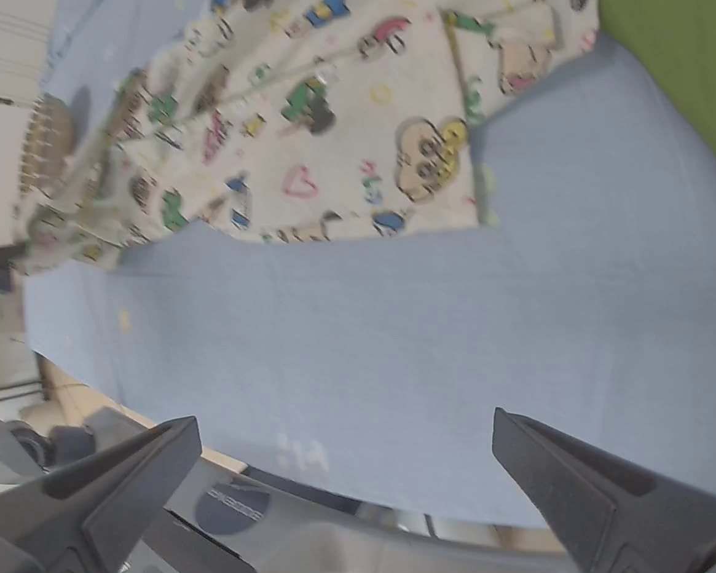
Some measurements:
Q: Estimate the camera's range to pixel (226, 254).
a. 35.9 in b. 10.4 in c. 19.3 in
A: b. 10.4 in
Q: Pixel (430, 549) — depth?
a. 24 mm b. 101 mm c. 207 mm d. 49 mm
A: c. 207 mm
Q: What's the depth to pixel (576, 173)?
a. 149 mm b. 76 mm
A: a. 149 mm
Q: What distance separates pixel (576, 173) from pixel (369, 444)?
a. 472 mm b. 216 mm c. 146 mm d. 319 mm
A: b. 216 mm
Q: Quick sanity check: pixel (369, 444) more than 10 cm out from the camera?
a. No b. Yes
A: b. Yes
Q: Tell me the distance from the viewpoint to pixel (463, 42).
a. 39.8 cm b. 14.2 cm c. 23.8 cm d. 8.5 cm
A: b. 14.2 cm
